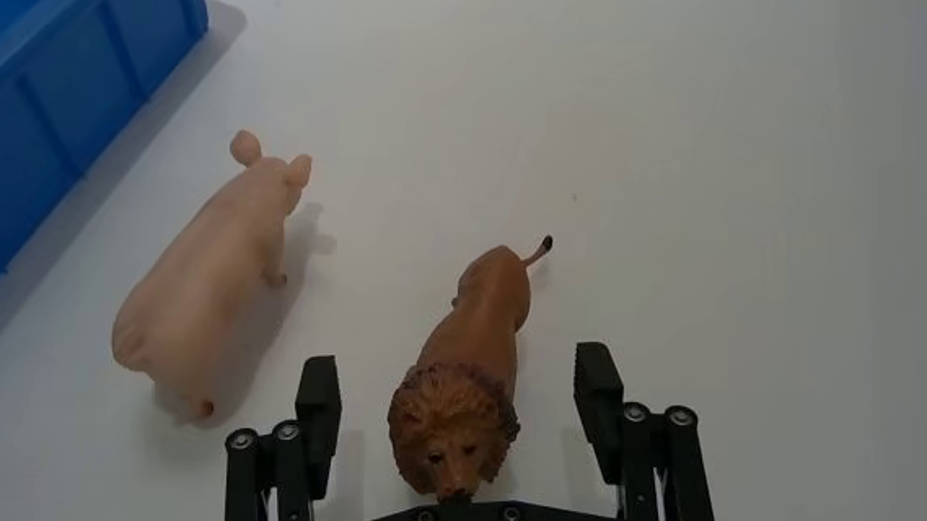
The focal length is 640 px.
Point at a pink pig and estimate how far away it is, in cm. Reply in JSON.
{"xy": [171, 328], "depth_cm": 17.4}
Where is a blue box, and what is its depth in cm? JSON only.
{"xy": [62, 2], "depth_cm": 21.5}
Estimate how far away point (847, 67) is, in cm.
34.1
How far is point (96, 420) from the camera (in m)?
0.20
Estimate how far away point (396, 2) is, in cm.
34.4
